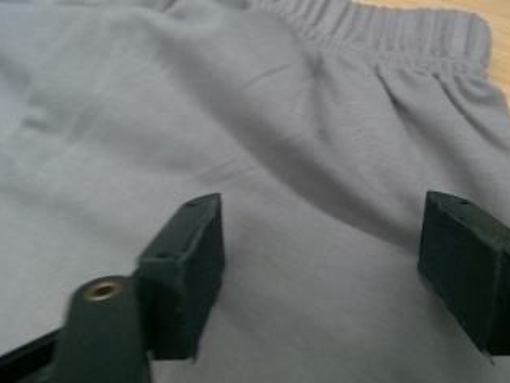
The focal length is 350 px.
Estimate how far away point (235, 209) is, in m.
0.12
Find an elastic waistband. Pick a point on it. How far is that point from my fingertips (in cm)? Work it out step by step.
Where the fingertips would meet: pixel (321, 211), depth ≈ 11.2 cm
Elastic waistband: pixel (432, 40), depth ≈ 16.2 cm
Forward = object depth - fingertip depth = 16.2 - 11.2 = 5.0 cm
Right of the fingertips ≈ 5.6 cm
Down from the fingertips ≈ -7.7 cm
Distance = √(forward² + right² + down²) = √(5.0² + 5.6² + (-7.7)²) = 10.8 cm
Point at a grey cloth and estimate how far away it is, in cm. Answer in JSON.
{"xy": [316, 107], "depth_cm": 14.8}
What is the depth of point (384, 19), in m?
0.17
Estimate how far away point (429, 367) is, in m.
0.10
